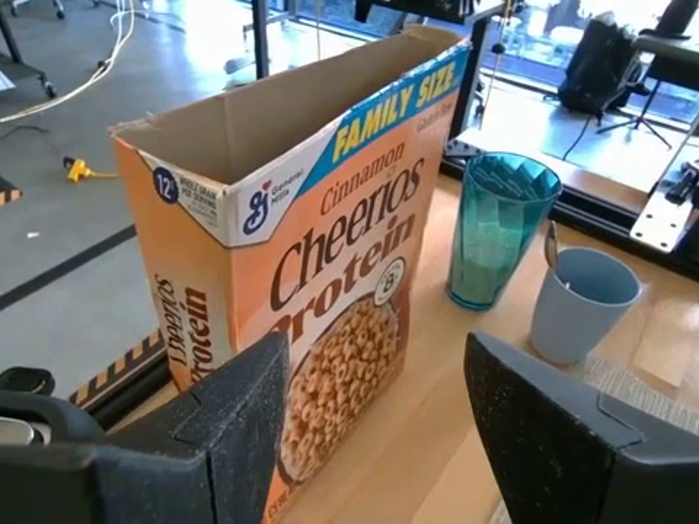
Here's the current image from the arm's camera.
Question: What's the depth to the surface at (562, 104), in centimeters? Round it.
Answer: 316 cm

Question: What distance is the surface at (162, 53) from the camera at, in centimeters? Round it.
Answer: 341 cm

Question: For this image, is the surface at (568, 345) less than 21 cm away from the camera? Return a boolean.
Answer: false

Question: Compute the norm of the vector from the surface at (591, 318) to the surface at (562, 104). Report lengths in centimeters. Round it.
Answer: 317 cm

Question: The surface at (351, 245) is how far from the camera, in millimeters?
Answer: 269 mm

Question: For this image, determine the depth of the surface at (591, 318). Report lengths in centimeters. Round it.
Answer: 43 cm

